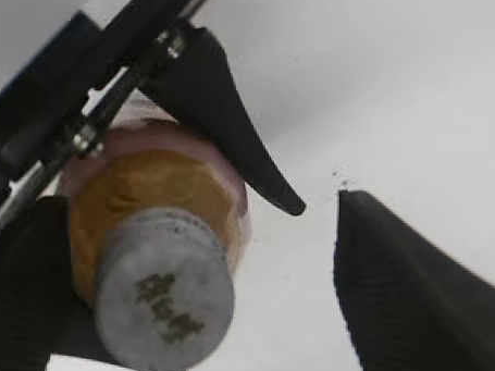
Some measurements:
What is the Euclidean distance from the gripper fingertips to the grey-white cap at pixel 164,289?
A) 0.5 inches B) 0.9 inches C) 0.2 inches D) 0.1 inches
B)
